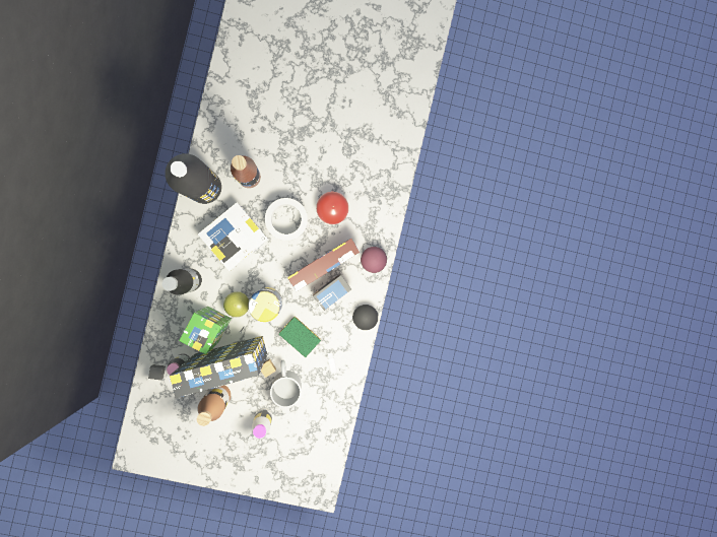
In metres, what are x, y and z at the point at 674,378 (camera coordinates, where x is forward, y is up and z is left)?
(2.288, -0.422, -1.218)

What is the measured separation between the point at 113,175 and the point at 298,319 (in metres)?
0.704

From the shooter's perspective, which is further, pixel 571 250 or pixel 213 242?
pixel 571 250

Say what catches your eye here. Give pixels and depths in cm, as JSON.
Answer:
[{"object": "ball", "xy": [365, 317], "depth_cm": 150.3}, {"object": "box", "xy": [323, 264], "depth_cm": 146.7}]

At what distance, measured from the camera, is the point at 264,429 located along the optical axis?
141.6 centimetres

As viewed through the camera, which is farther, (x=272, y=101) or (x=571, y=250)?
(x=571, y=250)

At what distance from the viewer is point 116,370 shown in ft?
6.926

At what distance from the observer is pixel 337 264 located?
1.470 metres

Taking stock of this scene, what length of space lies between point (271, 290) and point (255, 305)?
6.0 cm

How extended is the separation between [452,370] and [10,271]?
1.484 m

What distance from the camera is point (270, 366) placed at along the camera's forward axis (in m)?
1.520

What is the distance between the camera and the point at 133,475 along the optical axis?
83.56 inches

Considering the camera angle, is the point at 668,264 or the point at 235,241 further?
the point at 668,264

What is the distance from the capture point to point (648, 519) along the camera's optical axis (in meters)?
2.288

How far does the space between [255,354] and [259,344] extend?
0.406 feet

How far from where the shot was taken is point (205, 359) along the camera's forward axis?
135.3 centimetres

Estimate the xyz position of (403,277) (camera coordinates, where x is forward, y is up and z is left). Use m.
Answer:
(2.192, -0.034, -0.166)

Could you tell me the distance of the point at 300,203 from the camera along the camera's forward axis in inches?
59.14
